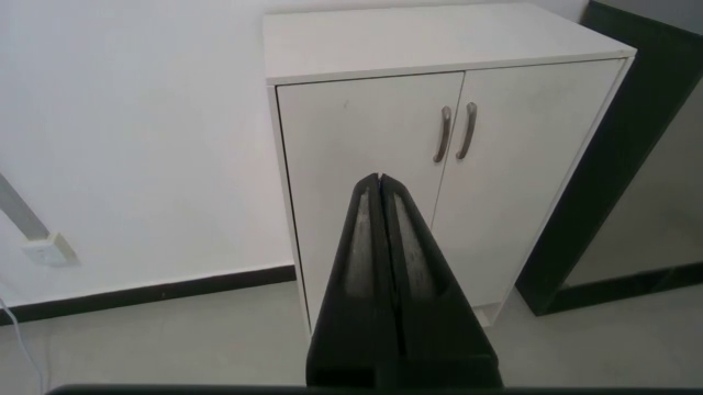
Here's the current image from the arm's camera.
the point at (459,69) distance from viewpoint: 48.6 cm
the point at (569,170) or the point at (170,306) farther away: The point at (170,306)
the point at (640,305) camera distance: 117.4 cm
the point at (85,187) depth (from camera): 81.6 cm
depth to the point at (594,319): 112.9 cm
